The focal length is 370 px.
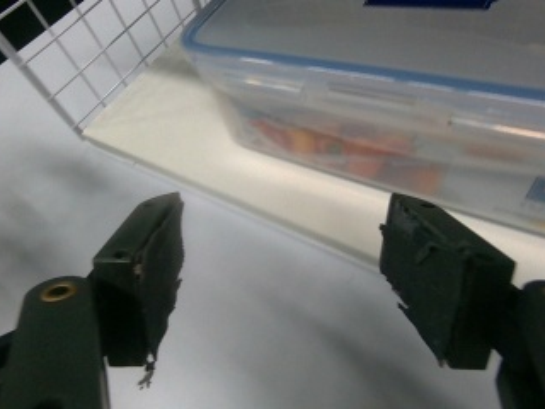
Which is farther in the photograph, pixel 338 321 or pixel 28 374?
pixel 338 321

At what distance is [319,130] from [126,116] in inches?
6.34

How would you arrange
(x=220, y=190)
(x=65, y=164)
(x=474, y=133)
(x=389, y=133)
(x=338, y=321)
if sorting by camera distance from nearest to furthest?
(x=474, y=133)
(x=389, y=133)
(x=338, y=321)
(x=220, y=190)
(x=65, y=164)

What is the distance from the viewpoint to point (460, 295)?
0.234ft

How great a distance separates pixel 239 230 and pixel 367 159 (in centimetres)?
7.8

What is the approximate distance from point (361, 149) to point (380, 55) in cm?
4.0

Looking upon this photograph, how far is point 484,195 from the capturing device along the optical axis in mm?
145

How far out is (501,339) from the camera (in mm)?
70

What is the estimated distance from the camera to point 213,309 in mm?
177

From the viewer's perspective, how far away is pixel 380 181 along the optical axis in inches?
6.82

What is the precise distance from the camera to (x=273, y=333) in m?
0.166

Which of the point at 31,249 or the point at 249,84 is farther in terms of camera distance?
the point at 31,249

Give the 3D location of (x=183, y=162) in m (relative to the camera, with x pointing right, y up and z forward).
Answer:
(-0.054, 0.025, 0.219)

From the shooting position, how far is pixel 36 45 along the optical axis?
1.304 feet

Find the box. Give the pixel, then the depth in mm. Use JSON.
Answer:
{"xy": [431, 103], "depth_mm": 117}

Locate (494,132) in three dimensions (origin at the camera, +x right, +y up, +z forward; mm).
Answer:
(66, 21, 114)

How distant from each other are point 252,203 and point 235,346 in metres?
0.070

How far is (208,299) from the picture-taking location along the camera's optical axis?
18.1 centimetres
